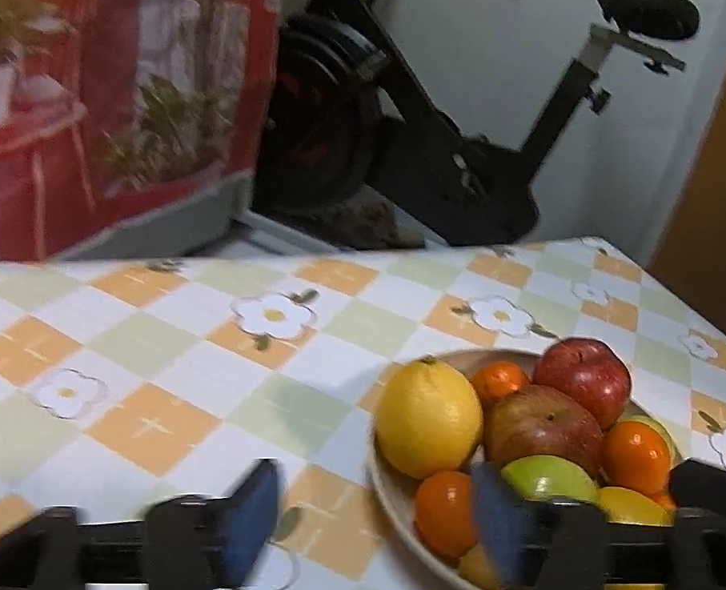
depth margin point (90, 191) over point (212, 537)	842 millimetres
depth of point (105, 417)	304 millimetres
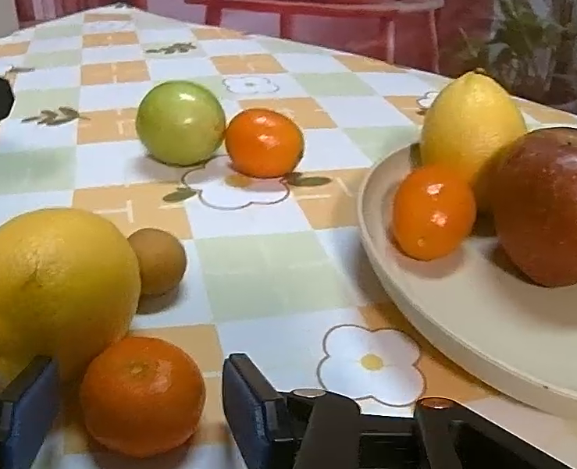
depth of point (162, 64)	459 millimetres
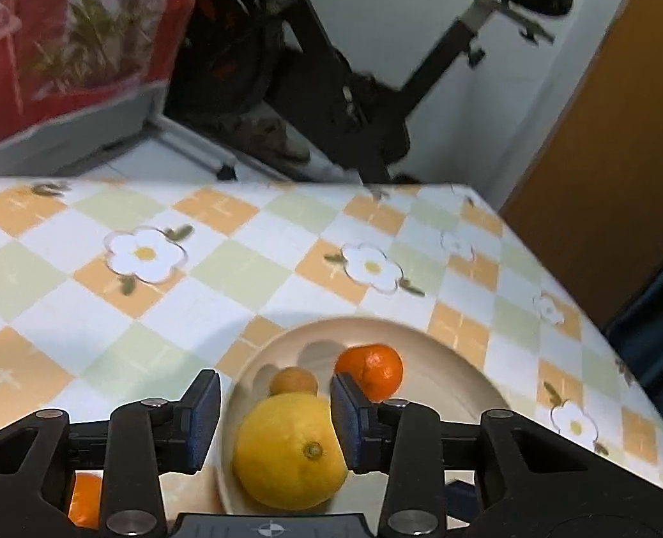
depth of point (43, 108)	796 millimetres
